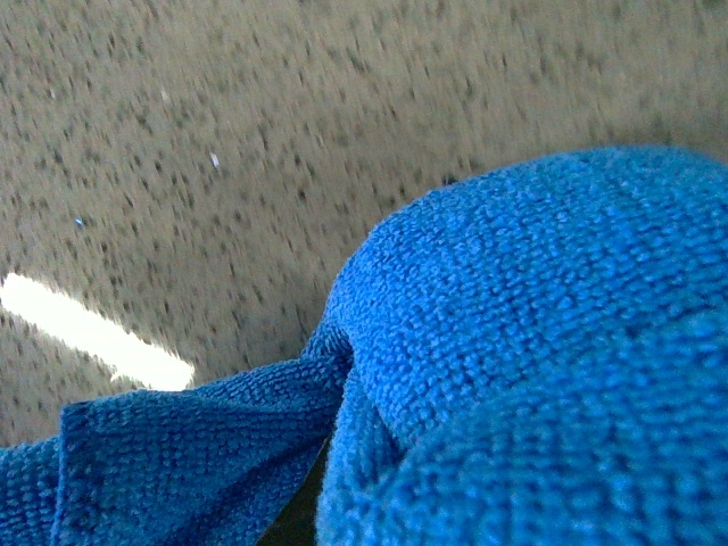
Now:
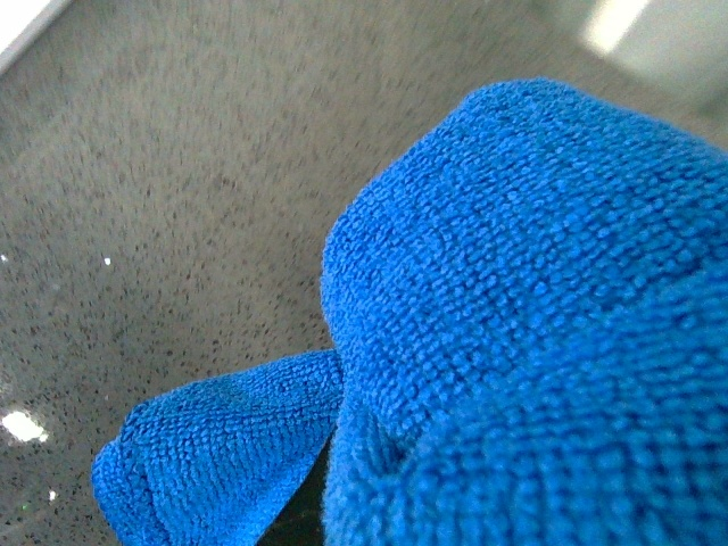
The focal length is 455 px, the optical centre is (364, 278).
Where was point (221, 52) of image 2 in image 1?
out of view
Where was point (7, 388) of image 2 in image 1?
out of view
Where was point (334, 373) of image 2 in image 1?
moved
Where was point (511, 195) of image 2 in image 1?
moved
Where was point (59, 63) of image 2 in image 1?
out of view
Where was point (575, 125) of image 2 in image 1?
moved
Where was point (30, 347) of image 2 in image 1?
out of view
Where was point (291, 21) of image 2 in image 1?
out of view
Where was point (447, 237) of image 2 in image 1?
moved
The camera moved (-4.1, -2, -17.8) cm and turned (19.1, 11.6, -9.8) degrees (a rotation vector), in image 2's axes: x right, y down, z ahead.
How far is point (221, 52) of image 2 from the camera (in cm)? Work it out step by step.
In image 1: out of view, so can't triangulate
Depth by eye ≈ 34.4 cm
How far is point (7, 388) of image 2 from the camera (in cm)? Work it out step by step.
In image 1: out of view, so can't triangulate
Depth by eye ≈ 27.5 cm
